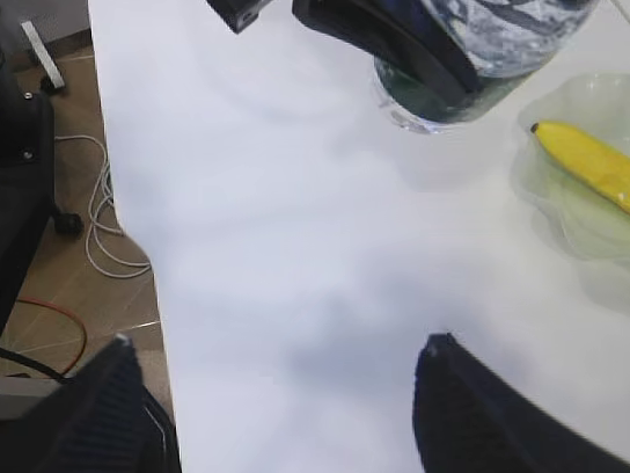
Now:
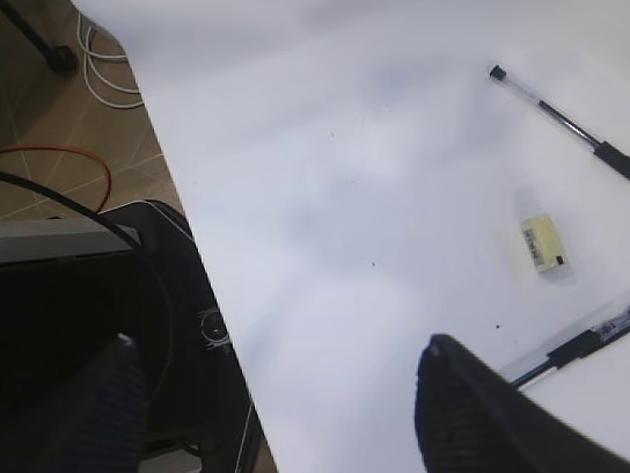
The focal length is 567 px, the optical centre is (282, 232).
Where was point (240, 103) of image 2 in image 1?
[238, 326]
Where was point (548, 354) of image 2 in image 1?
out of view
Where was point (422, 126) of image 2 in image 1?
[384, 372]
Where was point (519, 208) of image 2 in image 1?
hidden
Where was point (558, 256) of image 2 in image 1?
out of view
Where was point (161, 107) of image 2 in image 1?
[172, 318]
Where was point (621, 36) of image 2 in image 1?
[545, 325]
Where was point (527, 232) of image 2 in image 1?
out of view
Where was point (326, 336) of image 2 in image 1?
out of view
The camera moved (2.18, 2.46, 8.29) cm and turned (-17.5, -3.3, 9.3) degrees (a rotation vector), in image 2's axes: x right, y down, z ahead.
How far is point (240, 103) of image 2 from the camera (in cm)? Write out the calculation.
Match in image 1: (238, 326)
Lens distortion: small
Corrected for the turn = (238, 326) rotated by (17.5, 3.3, -9.3) degrees = (273, 155)
Parallax in y = 155 - 103 = 52 px
Pixels from centre = 155 - 232 = -77 px
Depth = (focal length · move down - pixels from centre · move ahead) / parallax = (567 · 2.46 - (-77) · 8.29) / 52 = (1394.82 - (-638.33)) / 52 = 2033.15 / 52 = 39.1 cm
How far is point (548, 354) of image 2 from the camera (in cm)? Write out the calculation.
Match in image 1: out of view, so can't triangulate
Depth ≈ 34.2 cm
